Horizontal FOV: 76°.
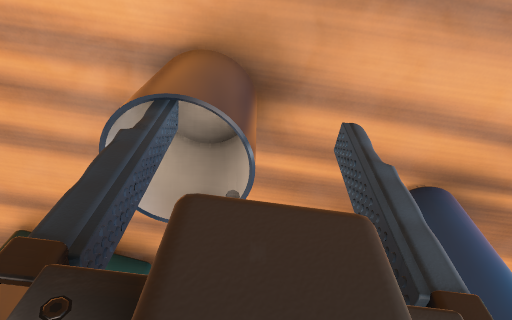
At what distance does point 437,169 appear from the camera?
277mm

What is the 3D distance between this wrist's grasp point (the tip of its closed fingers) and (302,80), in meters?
0.090

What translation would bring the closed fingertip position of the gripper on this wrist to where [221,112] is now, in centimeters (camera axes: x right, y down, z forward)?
(-1.7, -0.4, -1.5)

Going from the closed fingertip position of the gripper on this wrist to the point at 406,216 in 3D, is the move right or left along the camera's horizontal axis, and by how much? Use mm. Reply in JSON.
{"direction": "right", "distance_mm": 46}

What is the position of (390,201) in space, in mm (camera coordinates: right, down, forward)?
(45, 14, 111)

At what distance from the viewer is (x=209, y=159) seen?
244 mm

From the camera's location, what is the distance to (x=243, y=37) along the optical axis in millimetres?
226

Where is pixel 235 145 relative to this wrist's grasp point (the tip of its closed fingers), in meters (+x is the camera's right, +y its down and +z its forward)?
(-0.017, 0.007, 0.078)

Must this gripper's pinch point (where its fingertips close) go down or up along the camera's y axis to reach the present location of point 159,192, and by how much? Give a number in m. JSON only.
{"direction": "down", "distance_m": 0.038}

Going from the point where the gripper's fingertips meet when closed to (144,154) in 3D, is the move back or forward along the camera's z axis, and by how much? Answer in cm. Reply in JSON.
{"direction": "back", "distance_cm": 5.1}

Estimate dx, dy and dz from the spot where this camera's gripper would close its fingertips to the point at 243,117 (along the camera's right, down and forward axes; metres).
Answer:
(-0.008, -0.004, 0.004)

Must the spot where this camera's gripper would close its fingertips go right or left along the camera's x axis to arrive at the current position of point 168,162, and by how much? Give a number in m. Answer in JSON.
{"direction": "left", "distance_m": 0.062}

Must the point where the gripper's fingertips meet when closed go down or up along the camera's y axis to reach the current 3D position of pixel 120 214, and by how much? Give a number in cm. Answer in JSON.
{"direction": "down", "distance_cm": 3.4}

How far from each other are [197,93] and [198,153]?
0.329 feet

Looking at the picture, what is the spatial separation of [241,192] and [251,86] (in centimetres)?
8.2

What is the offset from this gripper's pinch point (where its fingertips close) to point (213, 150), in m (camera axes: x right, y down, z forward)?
(-0.034, 0.010, 0.087)

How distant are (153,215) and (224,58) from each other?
11.1 centimetres

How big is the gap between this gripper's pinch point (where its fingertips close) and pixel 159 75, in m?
0.064

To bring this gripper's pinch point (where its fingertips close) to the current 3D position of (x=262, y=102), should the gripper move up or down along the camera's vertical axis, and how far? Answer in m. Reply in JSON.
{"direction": "up", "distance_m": 0.026}

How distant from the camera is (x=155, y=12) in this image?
0.722 ft
